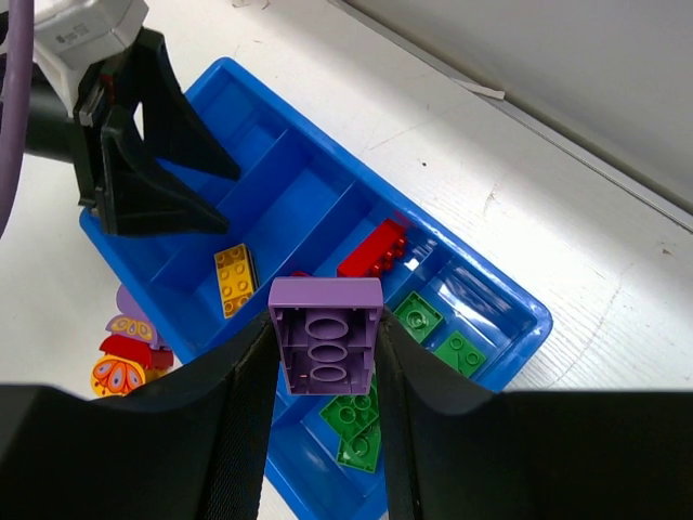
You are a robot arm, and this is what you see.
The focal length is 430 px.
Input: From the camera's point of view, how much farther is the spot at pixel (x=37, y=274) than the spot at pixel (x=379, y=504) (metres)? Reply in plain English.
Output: The spot at pixel (x=37, y=274) is 0.221 m farther back.
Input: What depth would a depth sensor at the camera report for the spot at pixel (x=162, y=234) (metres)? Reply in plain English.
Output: Roughly 0.315 m.
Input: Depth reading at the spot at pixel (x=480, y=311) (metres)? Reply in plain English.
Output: I'd estimate 0.335 m.
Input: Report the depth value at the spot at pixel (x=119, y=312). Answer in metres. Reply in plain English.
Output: Estimated at 0.442 m.
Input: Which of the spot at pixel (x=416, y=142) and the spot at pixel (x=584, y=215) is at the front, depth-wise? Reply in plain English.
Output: The spot at pixel (x=584, y=215) is closer to the camera.
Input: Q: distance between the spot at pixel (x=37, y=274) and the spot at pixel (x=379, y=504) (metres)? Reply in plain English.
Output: The distance is about 0.464 m.
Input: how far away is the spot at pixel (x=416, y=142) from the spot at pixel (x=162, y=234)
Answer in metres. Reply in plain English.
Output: They're about 0.234 m apart.
